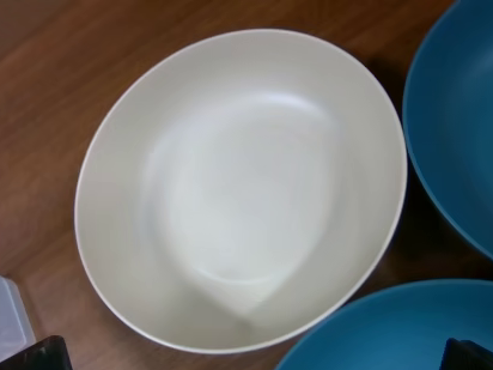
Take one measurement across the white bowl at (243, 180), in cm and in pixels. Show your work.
Real size ≈ 20.0 cm
Edge pixels: (116, 315), (364, 67)
Apparent size = √((364 − 116)² + (315 − 67)²) = 351 px
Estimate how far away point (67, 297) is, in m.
0.283
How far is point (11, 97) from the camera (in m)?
0.374
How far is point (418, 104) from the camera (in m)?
0.222
